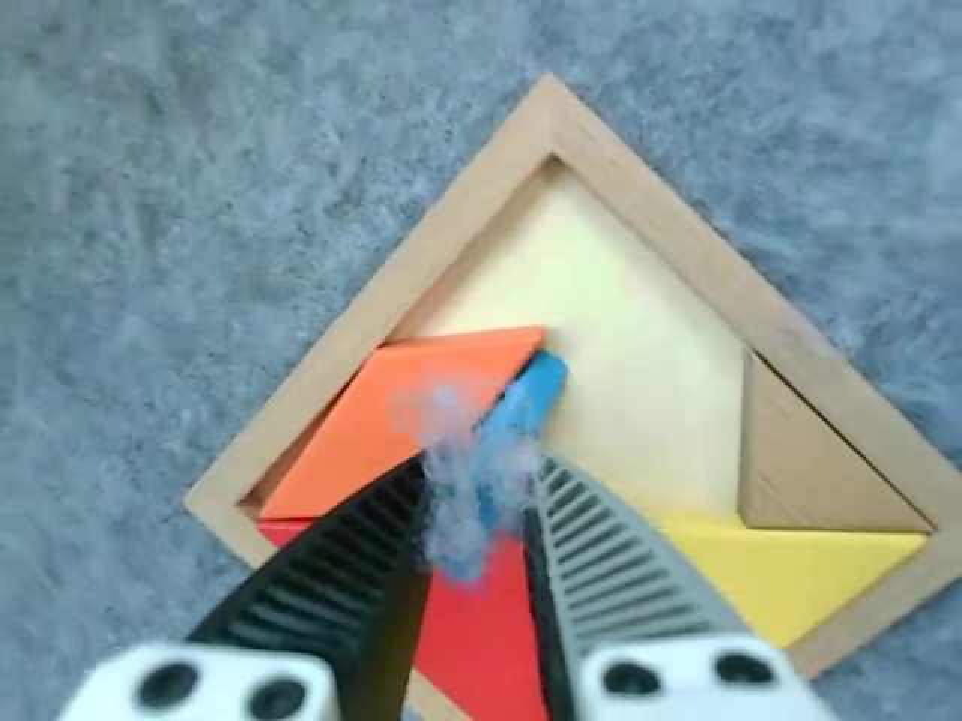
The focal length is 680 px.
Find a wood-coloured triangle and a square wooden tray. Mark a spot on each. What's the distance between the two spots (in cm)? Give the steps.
Wood-coloured triangle: pixel (804, 467), depth ≈ 12.8 cm
Square wooden tray: pixel (453, 226), depth ≈ 13.0 cm
Gap across the image ≈ 8.1 cm
Depth gap = 13.0 - 12.8 = 0.2 cm
Total distance = sqrt(gap across the image^2 + depth gap^2) = sqrt(8.1^2 + 0.2^2) = 8.1 cm
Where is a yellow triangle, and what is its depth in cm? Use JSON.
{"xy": [797, 571], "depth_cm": 13.3}
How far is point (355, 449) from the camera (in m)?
0.14
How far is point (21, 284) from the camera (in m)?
0.15
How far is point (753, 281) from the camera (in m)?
0.12
